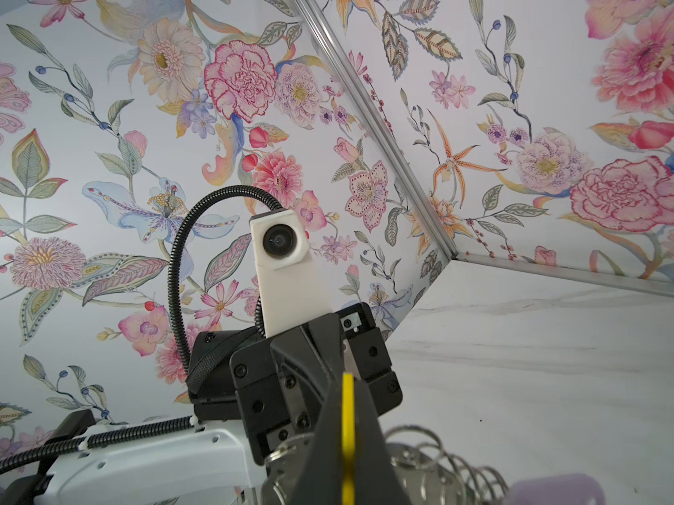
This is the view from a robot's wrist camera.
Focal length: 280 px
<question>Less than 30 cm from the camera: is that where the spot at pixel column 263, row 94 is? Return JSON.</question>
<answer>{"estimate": false}</answer>
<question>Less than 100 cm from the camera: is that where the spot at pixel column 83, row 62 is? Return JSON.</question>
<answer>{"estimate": true}</answer>
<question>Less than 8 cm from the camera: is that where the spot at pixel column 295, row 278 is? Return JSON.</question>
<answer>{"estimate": false}</answer>
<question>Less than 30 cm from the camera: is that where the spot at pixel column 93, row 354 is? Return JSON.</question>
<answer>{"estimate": false}</answer>
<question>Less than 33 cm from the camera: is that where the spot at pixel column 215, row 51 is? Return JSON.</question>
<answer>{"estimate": false}</answer>
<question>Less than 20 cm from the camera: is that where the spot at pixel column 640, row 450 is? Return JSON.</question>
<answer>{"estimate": false}</answer>
